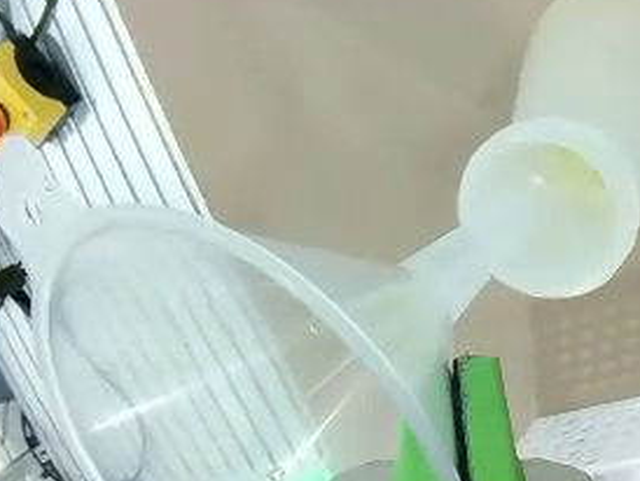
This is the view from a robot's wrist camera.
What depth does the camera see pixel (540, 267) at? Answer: 21.4 cm
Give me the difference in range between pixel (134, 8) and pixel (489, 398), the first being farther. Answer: 33.0 cm
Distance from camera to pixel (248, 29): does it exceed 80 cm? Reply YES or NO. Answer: NO
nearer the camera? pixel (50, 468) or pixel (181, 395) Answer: pixel (181, 395)
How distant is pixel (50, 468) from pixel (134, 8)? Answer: 67.1 cm
